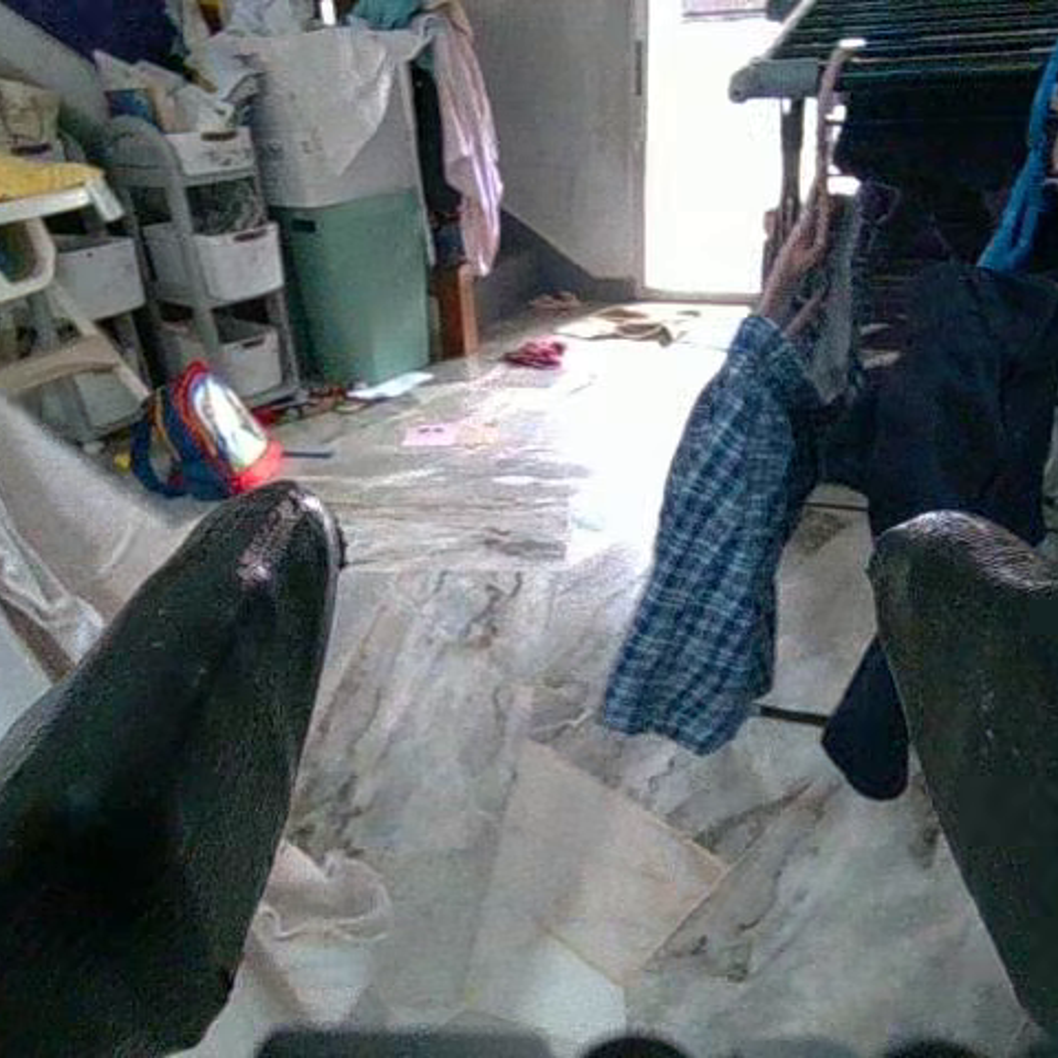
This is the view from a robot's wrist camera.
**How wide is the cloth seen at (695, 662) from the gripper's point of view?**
About 9.8 centimeters

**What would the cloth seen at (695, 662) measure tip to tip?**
About 32.2 centimeters

